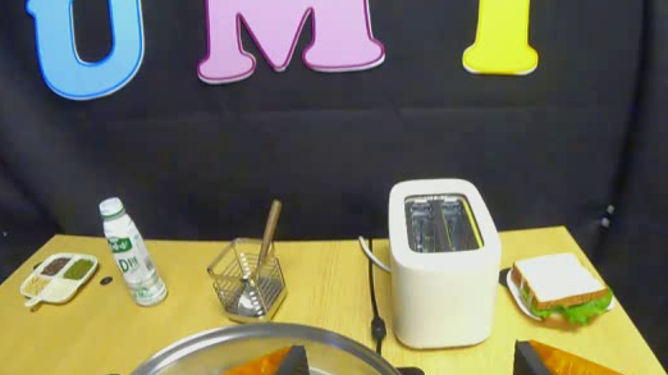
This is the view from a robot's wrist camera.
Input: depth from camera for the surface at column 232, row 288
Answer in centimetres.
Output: 54.3 centimetres from the camera.
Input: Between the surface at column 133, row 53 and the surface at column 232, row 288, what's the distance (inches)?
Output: It's about 22.8 inches.
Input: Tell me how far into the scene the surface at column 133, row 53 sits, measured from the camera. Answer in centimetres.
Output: Roughly 74.0 centimetres.
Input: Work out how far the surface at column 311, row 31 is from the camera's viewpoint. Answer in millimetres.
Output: Roughly 721 millimetres.
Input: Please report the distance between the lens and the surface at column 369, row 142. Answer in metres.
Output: Roughly 0.814 metres.
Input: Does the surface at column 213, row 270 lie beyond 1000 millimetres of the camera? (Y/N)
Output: N
